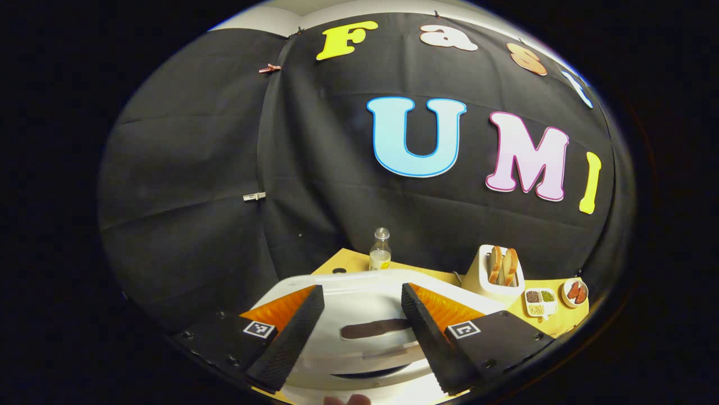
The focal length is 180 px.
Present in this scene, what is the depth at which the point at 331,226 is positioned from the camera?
74.8cm

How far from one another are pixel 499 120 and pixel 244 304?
1.468m

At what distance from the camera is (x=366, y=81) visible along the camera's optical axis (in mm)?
505

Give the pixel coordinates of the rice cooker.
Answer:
(359, 337)

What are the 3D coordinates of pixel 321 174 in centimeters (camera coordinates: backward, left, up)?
(-66.1, 14.8, 12.9)

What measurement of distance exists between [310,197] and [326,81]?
0.556m

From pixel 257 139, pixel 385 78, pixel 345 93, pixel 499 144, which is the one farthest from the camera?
pixel 257 139

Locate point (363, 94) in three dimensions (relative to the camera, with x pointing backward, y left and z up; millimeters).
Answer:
(-526, -13, 443)

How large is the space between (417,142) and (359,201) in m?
0.305

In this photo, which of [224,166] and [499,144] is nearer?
[499,144]

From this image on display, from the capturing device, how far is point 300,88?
0.584 metres

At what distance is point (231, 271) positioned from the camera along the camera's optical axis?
25.65 inches

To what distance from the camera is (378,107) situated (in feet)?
1.716

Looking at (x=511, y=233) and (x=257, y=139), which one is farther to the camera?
(x=257, y=139)

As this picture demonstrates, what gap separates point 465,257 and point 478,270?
245 millimetres

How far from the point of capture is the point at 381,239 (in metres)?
0.458

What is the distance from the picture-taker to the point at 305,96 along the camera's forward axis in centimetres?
59.0

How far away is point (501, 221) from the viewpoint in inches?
18.29
